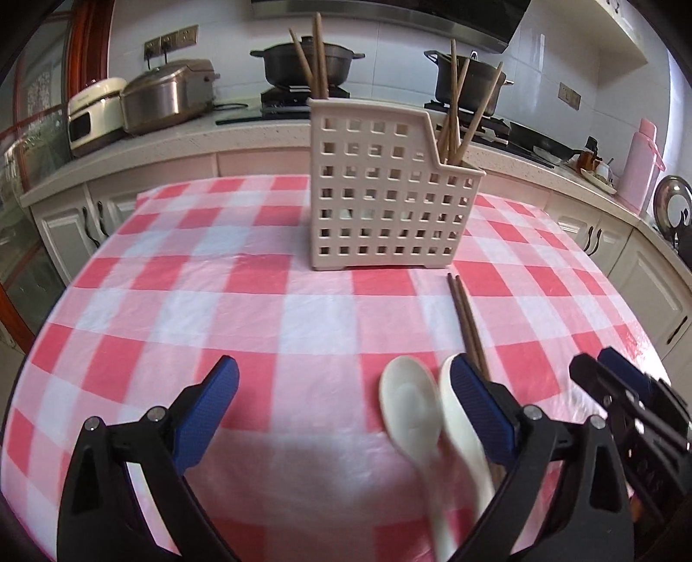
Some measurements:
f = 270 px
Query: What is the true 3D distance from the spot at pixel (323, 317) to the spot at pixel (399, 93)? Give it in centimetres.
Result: 98.0 cm
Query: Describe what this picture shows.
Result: A robot gripper reaches over a table with a red and white checkered cloth, holding two white spoons, a pair of chopsticks and a perforated utensil basket, with a kitchen counter and stove behind.
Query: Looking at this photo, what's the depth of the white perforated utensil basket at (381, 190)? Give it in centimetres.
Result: 19.7 cm
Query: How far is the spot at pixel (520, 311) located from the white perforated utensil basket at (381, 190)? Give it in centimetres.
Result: 17.9 cm
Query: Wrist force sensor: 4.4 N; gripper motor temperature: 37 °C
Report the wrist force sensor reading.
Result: 4.4 N
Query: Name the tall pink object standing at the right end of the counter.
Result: A thermos flask
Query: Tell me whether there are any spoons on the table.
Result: Yes, there are.
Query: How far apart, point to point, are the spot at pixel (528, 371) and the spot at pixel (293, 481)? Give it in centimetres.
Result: 19.0 cm
